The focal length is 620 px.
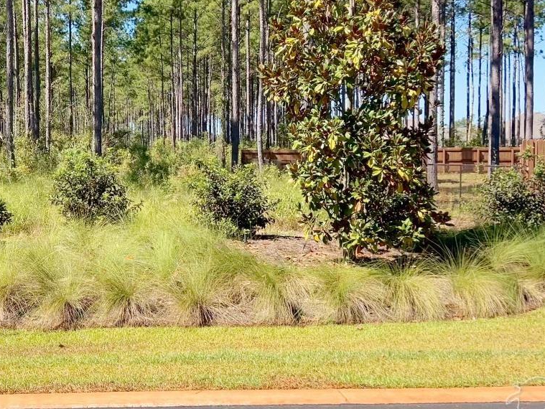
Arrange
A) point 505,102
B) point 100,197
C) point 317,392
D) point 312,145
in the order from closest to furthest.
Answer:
point 317,392 → point 312,145 → point 100,197 → point 505,102

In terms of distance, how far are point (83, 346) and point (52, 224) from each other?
16.0ft

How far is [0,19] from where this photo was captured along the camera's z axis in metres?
37.2

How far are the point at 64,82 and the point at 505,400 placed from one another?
47241 mm

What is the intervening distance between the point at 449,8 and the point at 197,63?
22373 millimetres

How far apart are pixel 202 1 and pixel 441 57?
29.7 meters

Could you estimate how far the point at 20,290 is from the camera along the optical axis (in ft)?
25.3

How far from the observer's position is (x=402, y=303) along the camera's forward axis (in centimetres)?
795

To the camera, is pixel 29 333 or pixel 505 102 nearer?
pixel 29 333

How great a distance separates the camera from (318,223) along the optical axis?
958 centimetres

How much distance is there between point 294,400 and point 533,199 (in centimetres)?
794

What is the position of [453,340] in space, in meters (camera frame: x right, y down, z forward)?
(1.99, 1.49, 6.84)

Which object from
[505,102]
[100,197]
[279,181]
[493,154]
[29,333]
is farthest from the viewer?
[505,102]

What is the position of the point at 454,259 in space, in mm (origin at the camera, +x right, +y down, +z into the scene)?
(2795, 839, 9505)

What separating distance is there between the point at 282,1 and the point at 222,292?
3065cm

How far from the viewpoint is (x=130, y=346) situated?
260 inches

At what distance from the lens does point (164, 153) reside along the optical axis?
31.1 m

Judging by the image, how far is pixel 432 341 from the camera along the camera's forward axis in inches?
269

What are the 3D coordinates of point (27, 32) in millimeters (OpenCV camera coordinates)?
(-10029, -7042, 24863)

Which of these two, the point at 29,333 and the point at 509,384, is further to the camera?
the point at 29,333

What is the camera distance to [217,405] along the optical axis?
4.83m

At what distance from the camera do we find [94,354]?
20.2ft
